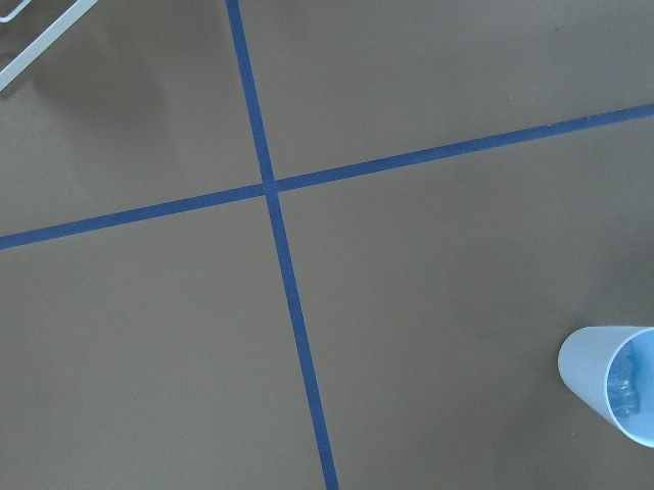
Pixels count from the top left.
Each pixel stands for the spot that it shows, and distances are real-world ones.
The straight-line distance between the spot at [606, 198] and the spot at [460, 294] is 14.4 centimetres.
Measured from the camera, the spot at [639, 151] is 39.0 centimetres away.
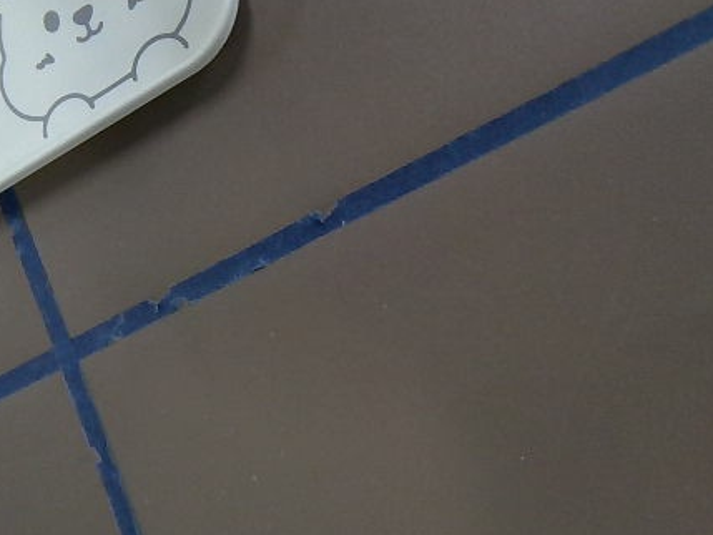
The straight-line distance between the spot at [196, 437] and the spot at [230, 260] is 7.3 centimetres.
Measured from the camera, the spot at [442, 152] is 27.5 centimetres away.
